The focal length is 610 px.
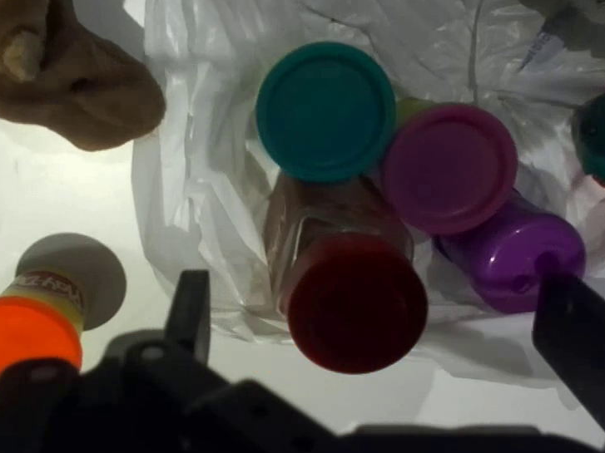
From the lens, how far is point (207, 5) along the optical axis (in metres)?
0.23

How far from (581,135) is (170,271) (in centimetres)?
18.8

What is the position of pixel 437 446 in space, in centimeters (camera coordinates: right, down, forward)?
(2.0, 3.3, 9.5)

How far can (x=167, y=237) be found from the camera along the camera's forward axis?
24.9 cm

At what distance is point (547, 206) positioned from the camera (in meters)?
0.30

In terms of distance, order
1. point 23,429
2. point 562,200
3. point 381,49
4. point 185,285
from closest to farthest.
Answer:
point 23,429 < point 185,285 < point 381,49 < point 562,200

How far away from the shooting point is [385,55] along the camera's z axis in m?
0.26

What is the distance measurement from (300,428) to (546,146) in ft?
0.78

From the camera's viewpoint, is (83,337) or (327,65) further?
(83,337)

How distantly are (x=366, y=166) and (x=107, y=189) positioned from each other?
123mm

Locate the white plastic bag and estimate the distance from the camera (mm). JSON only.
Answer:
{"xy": [241, 14], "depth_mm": 248}

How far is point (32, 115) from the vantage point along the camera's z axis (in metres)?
0.21

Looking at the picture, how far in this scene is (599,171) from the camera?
0.888 ft

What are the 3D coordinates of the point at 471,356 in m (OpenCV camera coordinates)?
(0.064, 0.050, 0.240)

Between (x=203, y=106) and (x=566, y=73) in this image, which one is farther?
(x=566, y=73)

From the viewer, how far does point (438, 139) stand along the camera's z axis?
0.23 meters

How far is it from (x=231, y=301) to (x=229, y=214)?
3.5 cm

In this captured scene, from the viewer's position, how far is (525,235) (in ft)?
0.80
